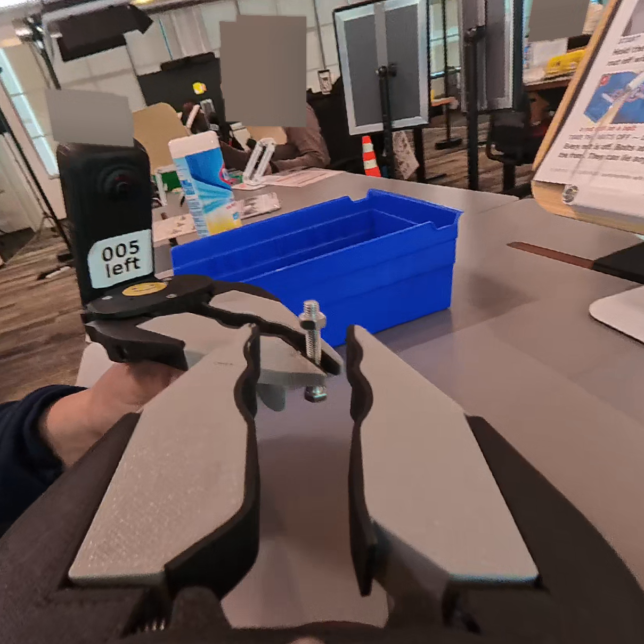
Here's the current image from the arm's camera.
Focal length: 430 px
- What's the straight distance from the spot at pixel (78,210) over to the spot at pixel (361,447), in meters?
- About 0.213 meters.
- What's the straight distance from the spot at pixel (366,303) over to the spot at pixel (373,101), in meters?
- About 1.122 meters.
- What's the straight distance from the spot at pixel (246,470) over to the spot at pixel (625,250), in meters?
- About 0.577 meters.
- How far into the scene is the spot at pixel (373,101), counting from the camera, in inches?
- About 53.6 inches.
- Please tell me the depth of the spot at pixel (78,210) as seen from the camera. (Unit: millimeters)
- About 226 millimeters.
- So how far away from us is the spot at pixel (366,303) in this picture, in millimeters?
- About 435 millimeters.
